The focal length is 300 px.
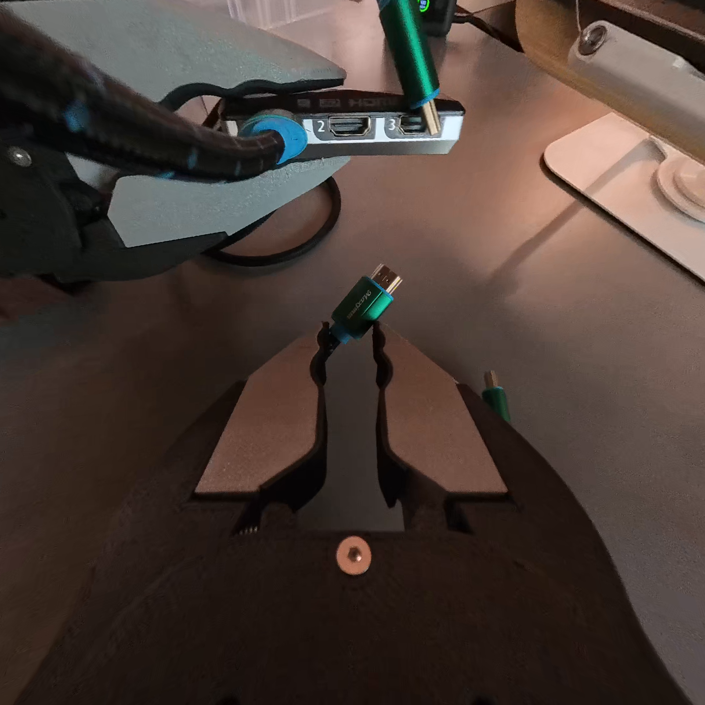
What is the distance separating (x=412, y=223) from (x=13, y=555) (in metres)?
0.296

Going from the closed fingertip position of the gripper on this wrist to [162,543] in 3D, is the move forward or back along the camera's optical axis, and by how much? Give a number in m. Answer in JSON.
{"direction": "back", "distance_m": 0.098}

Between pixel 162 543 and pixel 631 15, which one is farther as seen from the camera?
pixel 631 15

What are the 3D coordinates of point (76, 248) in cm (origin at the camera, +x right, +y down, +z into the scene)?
(-10.9, -4.1, 11.6)

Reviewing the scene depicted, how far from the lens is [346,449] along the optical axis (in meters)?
0.160

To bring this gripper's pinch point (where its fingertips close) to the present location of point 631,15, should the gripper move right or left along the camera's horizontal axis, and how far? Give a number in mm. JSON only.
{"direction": "right", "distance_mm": 139}

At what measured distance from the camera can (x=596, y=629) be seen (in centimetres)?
4.5

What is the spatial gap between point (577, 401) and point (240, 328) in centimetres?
20.8

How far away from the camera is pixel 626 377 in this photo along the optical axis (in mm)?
178

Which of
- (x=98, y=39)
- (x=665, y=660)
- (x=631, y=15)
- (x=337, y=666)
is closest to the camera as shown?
(x=337, y=666)

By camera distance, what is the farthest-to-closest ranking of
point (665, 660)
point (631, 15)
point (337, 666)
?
point (631, 15) > point (665, 660) > point (337, 666)

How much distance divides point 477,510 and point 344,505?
0.103 meters

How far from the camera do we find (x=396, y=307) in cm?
19.7

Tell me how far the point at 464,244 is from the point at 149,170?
0.703ft

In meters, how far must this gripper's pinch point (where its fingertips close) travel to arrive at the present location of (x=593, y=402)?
0.148

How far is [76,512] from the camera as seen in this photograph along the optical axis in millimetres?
146

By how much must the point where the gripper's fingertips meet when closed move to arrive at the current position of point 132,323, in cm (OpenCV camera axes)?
(-14.0, -0.4, 3.6)

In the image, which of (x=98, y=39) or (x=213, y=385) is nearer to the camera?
(x=98, y=39)

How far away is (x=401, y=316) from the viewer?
194 millimetres

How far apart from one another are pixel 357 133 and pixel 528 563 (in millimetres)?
136

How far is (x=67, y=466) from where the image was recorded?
0.154 m

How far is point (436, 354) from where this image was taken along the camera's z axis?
18.3cm

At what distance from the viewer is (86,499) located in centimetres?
14.8

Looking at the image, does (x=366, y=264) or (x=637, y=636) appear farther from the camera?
(x=366, y=264)

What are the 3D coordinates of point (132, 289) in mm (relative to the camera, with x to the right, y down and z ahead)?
(-149, -42, 200)

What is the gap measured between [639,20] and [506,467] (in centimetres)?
23.1

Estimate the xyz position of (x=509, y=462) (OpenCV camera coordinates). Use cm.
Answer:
(3.7, 2.6, 7.0)
